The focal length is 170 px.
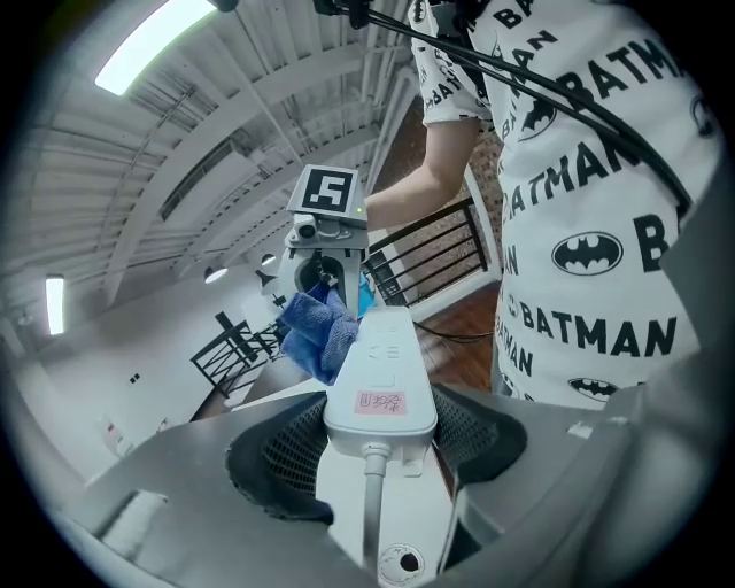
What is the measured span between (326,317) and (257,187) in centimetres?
383.4

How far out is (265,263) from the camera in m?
4.567

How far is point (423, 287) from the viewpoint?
1.948 meters

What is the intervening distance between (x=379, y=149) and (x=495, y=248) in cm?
285.1

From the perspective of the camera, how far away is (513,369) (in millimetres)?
150

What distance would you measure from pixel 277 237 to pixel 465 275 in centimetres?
497.5

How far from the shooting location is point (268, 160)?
215.3 centimetres

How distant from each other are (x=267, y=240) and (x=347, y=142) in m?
3.533

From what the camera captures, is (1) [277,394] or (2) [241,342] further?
(2) [241,342]

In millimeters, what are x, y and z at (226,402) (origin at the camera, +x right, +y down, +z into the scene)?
(-2289, 1700, 1998)

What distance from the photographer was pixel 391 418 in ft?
0.260

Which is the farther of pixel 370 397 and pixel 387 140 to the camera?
pixel 387 140

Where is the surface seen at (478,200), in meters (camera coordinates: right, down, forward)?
(1.140, -1.018, 1.545)

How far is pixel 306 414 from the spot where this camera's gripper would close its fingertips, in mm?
54

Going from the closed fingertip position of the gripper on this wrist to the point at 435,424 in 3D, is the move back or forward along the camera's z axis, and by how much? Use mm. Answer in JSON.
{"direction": "back", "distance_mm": 35}

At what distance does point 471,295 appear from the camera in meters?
1.847

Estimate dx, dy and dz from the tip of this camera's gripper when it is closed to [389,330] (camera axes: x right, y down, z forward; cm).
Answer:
(0.8, -2.2, 4.3)

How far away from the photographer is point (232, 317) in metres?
3.708

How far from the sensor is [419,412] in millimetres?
81

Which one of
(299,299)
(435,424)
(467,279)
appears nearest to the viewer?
(435,424)

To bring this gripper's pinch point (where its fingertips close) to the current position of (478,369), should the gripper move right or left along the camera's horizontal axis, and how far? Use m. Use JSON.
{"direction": "right", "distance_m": 0.723}

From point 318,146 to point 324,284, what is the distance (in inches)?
144.84

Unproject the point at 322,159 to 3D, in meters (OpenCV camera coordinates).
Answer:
(-0.890, -2.460, 2.582)

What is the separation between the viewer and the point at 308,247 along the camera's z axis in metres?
0.187

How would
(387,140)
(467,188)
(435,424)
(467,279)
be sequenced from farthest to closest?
(387,140) > (467,279) > (467,188) > (435,424)

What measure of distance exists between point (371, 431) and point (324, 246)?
0.178m

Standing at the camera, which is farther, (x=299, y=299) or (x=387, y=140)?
(x=387, y=140)
